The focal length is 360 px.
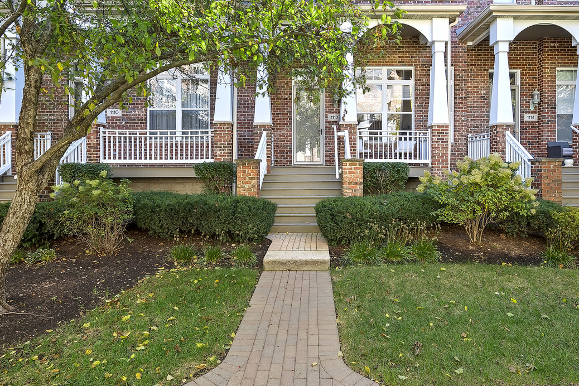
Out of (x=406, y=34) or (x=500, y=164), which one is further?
(x=406, y=34)

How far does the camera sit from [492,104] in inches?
351

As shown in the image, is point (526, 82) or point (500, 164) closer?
point (500, 164)

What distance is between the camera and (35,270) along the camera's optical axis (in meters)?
5.68

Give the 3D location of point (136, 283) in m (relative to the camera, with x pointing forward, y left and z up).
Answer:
(5.07, 1.97, -1.16)

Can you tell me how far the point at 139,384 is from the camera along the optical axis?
295cm

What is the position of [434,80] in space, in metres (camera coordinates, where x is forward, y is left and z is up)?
(8.79, -3.74, 2.88)

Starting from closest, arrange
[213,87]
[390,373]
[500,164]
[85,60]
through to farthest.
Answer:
1. [390,373]
2. [85,60]
3. [500,164]
4. [213,87]

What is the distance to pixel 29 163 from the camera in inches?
166

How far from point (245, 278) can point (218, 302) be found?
2.56 ft

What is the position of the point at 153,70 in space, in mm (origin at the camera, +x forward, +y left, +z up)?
(4632, 1678, 1550)

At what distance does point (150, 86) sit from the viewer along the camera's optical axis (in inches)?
229

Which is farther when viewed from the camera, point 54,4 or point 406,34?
point 406,34

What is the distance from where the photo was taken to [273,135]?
34.6ft

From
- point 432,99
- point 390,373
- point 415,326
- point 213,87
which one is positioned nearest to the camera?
point 390,373

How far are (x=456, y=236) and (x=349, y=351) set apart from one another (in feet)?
13.9

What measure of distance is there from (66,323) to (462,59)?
11.3m

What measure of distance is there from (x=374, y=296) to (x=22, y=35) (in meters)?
5.09

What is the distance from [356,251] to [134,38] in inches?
180

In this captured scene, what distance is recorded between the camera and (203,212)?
21.7 feet

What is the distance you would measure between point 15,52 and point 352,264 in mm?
7233

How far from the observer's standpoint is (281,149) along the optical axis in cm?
1061

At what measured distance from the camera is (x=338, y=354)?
3.25 metres
